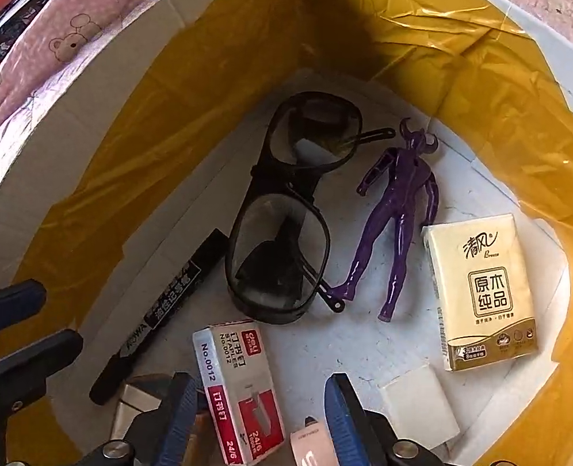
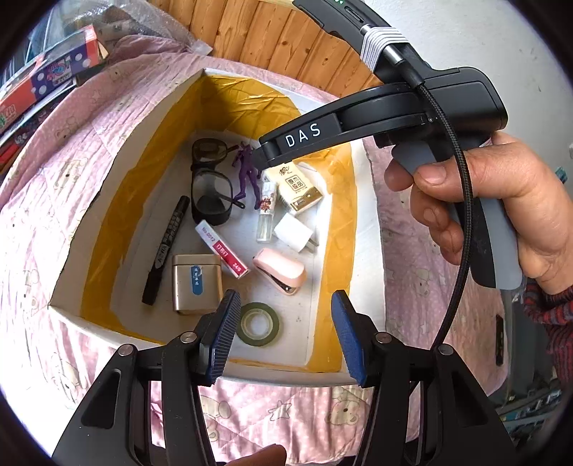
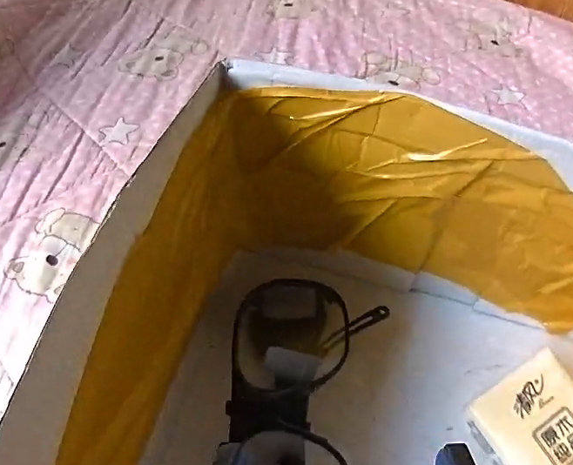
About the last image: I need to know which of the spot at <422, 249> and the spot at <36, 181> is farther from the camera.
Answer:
Probably the spot at <36, 181>.
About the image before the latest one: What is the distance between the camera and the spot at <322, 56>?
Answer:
The spot at <322, 56> sits about 44.0 cm away.
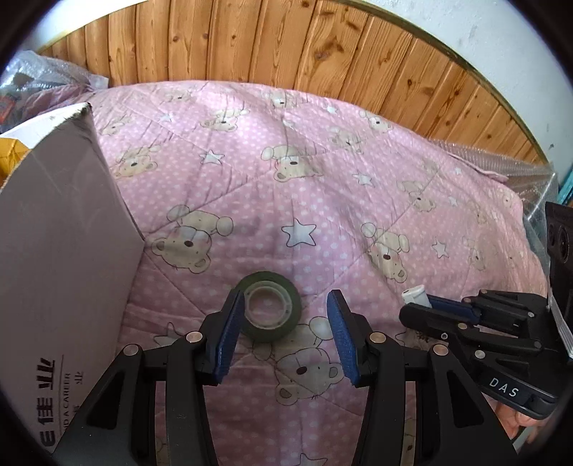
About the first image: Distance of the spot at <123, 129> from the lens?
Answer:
About 14.0 cm from the camera.
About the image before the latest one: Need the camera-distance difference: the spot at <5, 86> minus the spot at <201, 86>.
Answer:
My estimate is 18.5 cm.
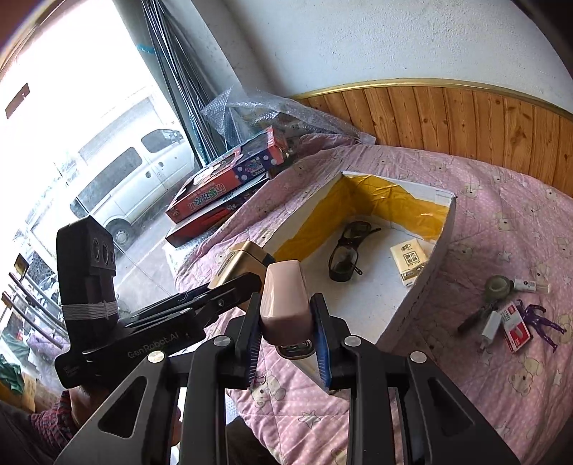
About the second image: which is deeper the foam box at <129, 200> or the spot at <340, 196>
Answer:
My answer is the spot at <340, 196>.
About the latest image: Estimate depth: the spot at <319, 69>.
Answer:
Maybe 59.3 cm.
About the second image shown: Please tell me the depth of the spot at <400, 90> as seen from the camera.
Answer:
Its depth is about 7.5 cm.
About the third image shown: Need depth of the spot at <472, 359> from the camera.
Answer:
Roughly 23.8 cm.
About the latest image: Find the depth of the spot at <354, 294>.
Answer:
Looks like 33.7 cm.
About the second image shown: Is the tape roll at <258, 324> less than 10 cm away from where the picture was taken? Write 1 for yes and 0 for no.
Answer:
0
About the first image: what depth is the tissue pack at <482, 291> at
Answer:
The tissue pack at <482, 291> sits about 15.2 cm away.
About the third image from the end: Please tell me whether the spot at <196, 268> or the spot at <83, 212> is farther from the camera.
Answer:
Looks like the spot at <83, 212>.
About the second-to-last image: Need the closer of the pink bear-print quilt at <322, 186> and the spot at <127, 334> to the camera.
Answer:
Looks like the spot at <127, 334>.
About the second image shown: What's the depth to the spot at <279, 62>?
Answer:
Approximately 47.6 cm.
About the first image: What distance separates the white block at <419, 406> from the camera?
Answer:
Approximately 14.7 cm.
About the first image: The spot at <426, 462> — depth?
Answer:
That's 6.5 cm.
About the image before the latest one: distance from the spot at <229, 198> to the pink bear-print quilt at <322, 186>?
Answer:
It's about 9.1 cm.
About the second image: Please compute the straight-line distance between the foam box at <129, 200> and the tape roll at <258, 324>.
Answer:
Straight line: 18.1 cm.
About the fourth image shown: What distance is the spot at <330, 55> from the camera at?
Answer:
Roughly 28.7 cm from the viewpoint.
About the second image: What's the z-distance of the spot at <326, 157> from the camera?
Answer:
Its depth is about 31.9 cm.
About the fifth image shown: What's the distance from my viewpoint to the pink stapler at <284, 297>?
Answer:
Approximately 10.7 cm.
